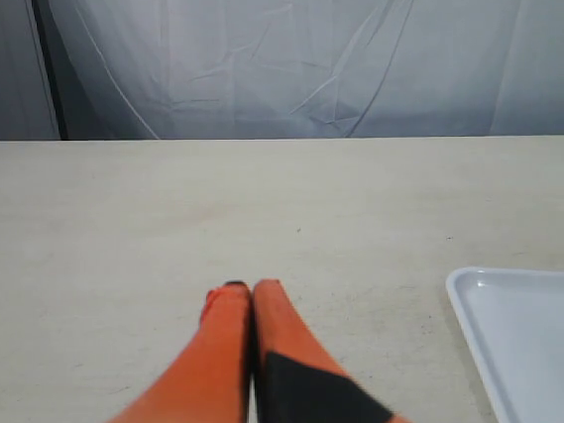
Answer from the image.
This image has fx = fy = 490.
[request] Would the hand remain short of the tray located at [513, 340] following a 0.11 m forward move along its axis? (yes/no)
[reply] yes
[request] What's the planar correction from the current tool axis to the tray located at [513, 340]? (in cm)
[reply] right 20.4 cm and down 16.9 cm
